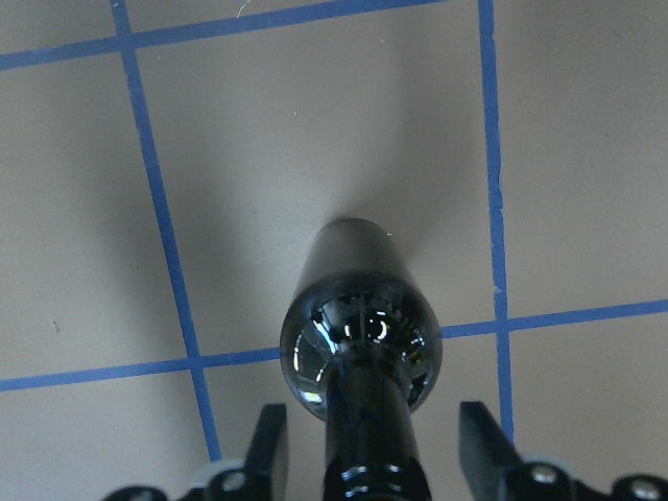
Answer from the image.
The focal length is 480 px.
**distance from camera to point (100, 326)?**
around 37.5 cm

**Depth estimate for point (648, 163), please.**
around 33.9 cm

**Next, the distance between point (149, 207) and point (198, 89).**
around 9.2 cm

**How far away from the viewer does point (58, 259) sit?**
around 36.2 cm

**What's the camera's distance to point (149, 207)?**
around 35.2 cm

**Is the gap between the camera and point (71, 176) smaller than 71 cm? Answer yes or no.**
yes

